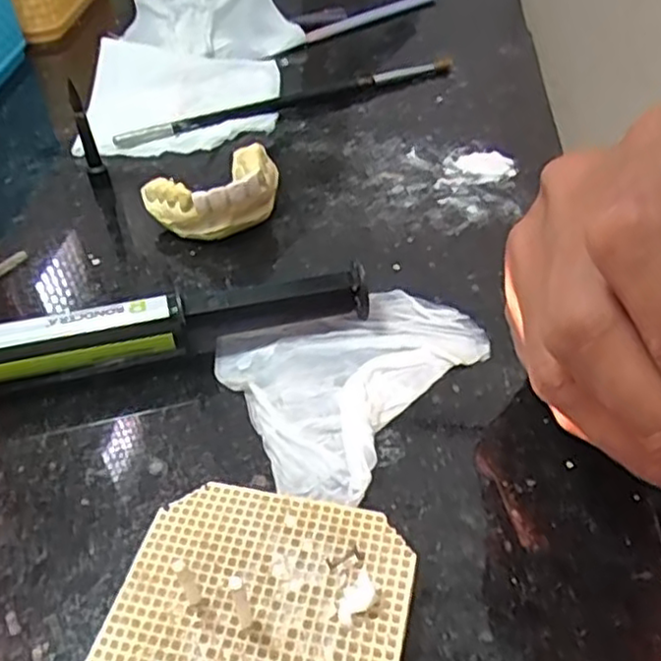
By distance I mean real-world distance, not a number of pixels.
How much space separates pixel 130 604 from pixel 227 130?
0.243 metres

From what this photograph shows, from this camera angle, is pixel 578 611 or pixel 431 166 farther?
pixel 431 166

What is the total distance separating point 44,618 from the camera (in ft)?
0.556

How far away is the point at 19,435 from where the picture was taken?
0.212m

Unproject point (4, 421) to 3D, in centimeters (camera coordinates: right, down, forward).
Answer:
(-10.0, 2.8, 21.5)

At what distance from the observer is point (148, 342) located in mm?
219

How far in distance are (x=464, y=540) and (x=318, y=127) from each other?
23.4 cm

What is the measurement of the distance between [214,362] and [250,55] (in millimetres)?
244

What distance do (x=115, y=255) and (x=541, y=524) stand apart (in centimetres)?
18.6

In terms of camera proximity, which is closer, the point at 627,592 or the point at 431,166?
the point at 627,592

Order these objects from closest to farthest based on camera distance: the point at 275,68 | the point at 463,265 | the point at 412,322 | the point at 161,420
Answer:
the point at 161,420, the point at 412,322, the point at 463,265, the point at 275,68

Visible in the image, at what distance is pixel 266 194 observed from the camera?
278 mm

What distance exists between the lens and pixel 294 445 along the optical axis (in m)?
0.204

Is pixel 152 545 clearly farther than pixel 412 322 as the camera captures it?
No

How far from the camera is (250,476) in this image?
198 millimetres

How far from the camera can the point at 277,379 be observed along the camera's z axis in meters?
0.224

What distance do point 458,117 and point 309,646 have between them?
27.8 centimetres

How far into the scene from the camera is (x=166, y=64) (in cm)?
38.2

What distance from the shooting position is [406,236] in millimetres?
280

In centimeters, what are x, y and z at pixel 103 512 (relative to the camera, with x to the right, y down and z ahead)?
(-6.2, 5.0, 19.2)

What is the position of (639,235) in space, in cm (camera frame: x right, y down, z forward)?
(5.6, -1.7, 12.6)

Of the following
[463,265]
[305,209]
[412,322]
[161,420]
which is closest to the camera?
[161,420]

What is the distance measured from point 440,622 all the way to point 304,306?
106 mm
